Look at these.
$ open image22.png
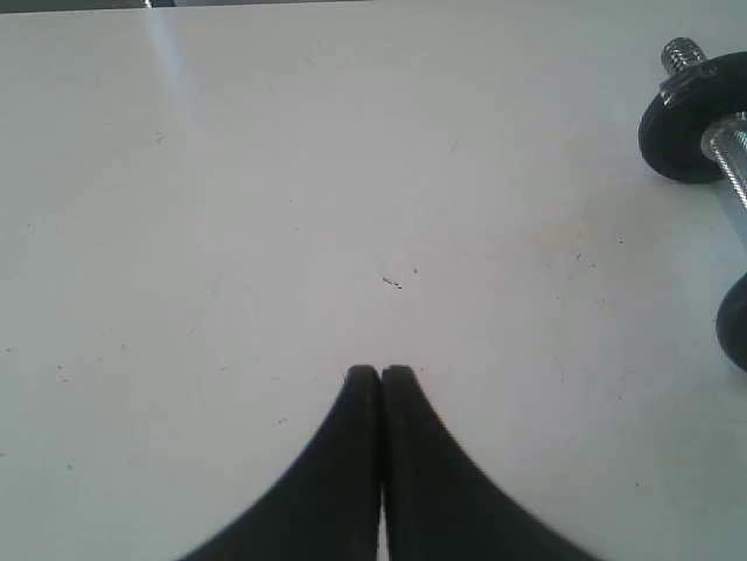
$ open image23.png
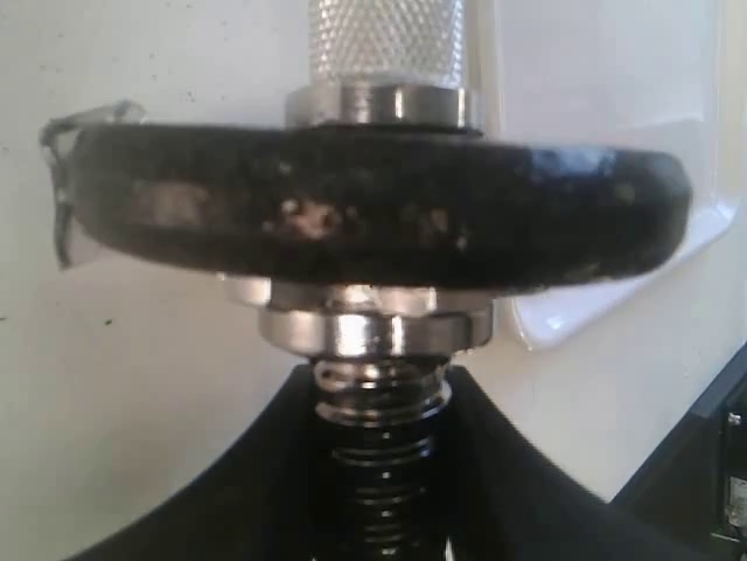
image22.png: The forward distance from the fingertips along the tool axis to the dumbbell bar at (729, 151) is 223 mm.
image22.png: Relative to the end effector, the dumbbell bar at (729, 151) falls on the right.
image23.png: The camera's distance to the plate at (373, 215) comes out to 54 mm.
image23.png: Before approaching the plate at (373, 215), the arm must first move 1 mm left and 56 mm up.
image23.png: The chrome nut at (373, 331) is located 50 mm from the end effector's fingertips.
